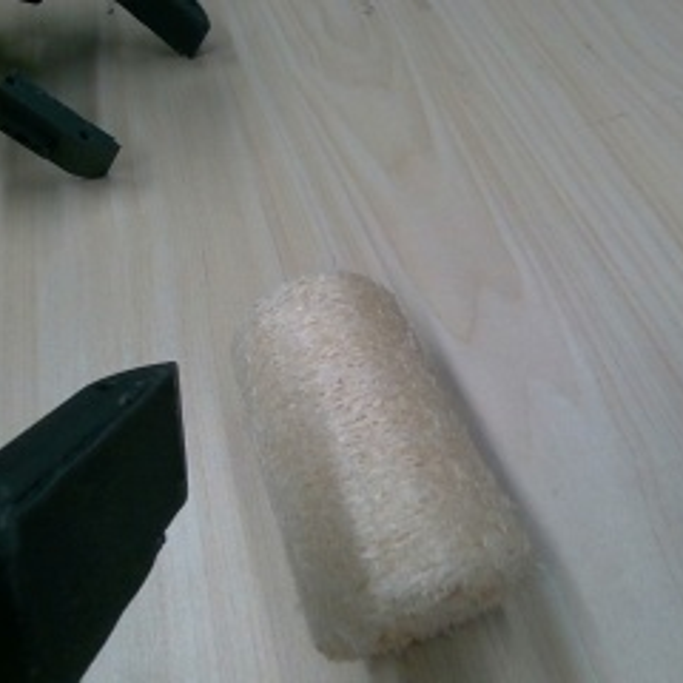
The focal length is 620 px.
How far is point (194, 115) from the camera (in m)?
0.261
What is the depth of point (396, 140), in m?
0.243
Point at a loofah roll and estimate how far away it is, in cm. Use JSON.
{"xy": [405, 539], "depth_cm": 11.2}
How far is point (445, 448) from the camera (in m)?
0.127
